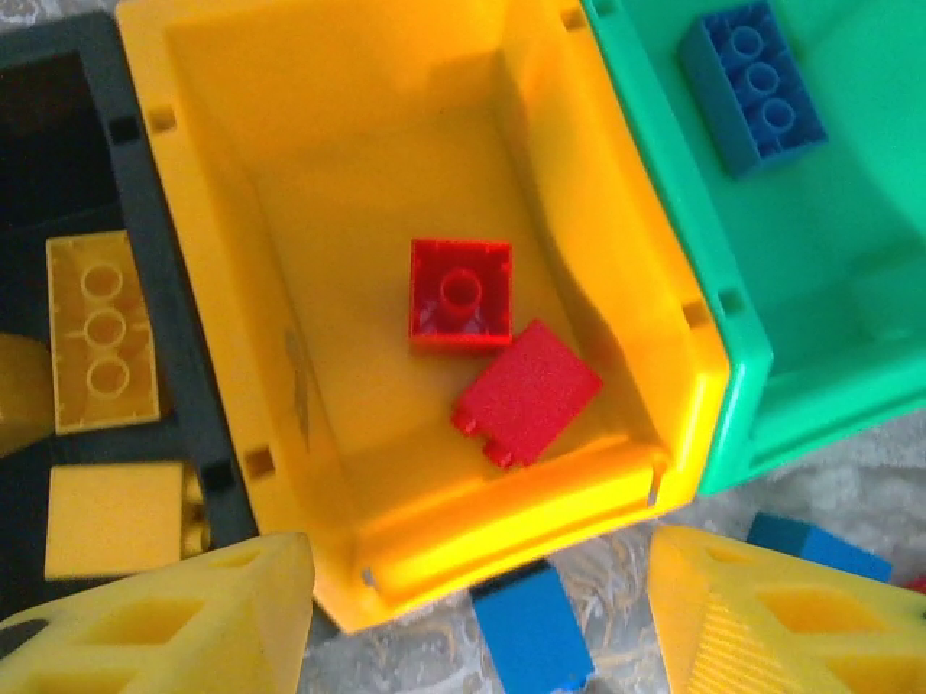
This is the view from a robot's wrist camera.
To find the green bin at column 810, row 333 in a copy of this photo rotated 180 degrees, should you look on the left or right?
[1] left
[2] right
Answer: [1]
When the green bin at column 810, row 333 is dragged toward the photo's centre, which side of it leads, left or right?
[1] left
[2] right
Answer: [1]
